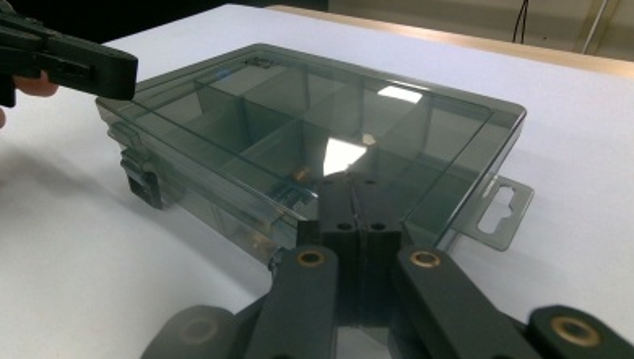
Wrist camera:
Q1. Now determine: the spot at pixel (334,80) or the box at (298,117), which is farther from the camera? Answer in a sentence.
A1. Measured from the camera, the farther of the spot at pixel (334,80) and the box at (298,117) is the spot at pixel (334,80).

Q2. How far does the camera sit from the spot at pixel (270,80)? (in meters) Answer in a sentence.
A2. The distance between the lens and the spot at pixel (270,80) is 0.231 m.

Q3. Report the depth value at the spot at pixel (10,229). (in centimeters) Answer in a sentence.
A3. The camera is separated from the spot at pixel (10,229) by 19.9 cm.

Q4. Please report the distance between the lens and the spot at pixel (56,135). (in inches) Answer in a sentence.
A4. The distance from the camera to the spot at pixel (56,135) is 11.0 in.

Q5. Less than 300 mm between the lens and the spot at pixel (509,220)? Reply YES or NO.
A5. YES.

